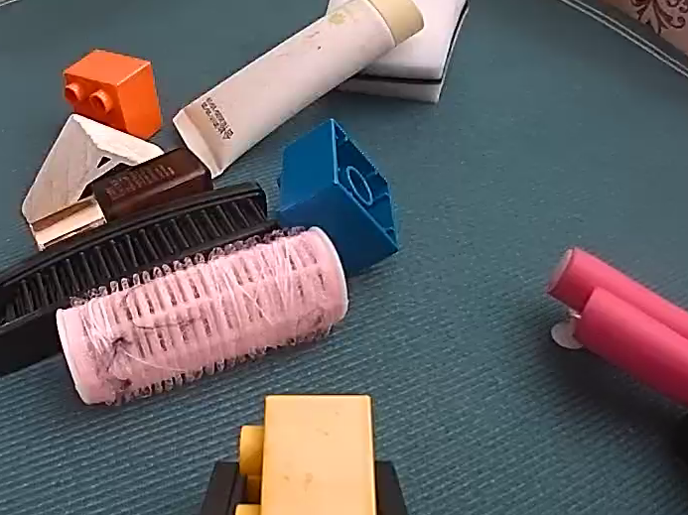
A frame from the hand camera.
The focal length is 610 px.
1. If a flash went off at the camera, which object would its light reach first, the blue brick at x=341, y=193 or the yellow brick at x=316, y=497?
the yellow brick
2. Suppose one were moved onto the camera's line of sight to the other, both keeping their distances. Which of the white sponge or the pink hair roller would be blocked?
the white sponge
3. Suppose a radar at the camera lens pinged once. Would the echo off the blue brick at x=341, y=193 arrive after the echo off the yellow brick at x=316, y=497?
yes
4. To guide a person at the camera from the pink hair roller to the white sponge, do I say go left or right?
right
5. After rotating the photo 90 degrees counterclockwise, is the pink hair roller higher or lower than the blue brick at x=341, y=193?
lower
6. Treating the image as a 2D array with row 0 at the bottom, is the pink hair roller in a lower-numbered row than the white tube?
yes
